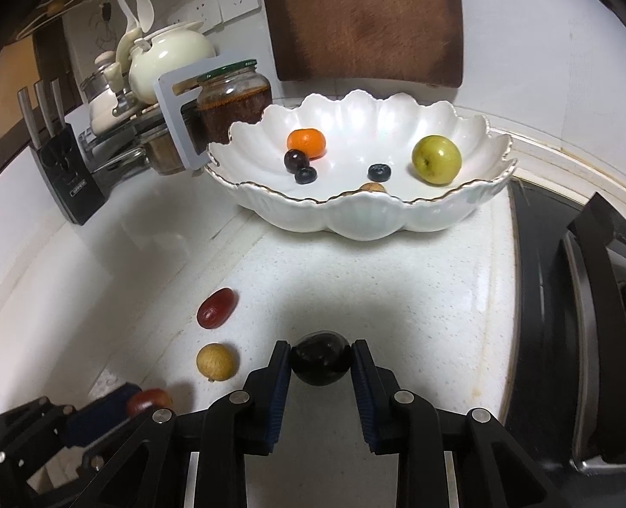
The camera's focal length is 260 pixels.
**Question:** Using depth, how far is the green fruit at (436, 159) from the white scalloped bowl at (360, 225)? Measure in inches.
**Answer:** 4.7 inches

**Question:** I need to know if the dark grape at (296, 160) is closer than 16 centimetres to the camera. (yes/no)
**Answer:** no

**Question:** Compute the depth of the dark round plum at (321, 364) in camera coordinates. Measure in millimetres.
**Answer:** 104 millimetres

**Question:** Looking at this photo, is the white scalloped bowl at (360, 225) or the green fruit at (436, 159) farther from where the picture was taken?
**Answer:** the green fruit

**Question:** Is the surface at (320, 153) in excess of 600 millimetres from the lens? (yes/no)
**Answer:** no

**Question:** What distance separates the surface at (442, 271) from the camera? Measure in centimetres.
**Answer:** 16.8 centimetres

